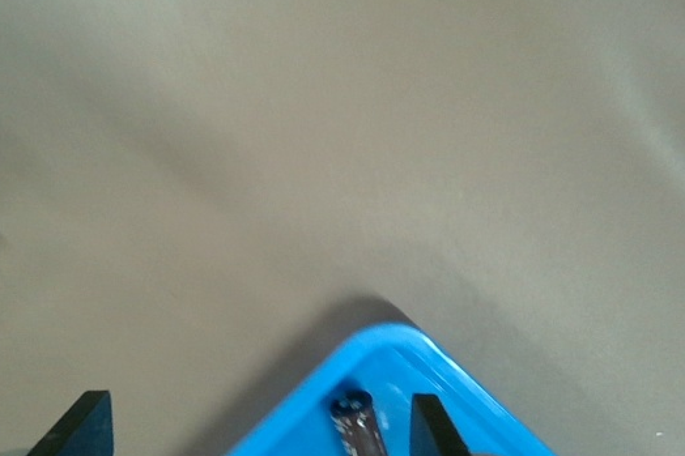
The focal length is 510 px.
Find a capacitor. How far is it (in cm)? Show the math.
Pixel: (362, 440)
Edges: (345, 448), (381, 436)
Size in the image = √((381 − 345)² + (448 − 436)²) = 38 px
Physical size ≈ 2.4 cm
Distance = focal length × physical size / size in the image = 510 × 2.4 / 38 = 32.2 cm
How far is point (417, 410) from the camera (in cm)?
14.0
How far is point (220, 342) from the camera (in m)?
0.336
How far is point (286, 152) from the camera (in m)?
0.313
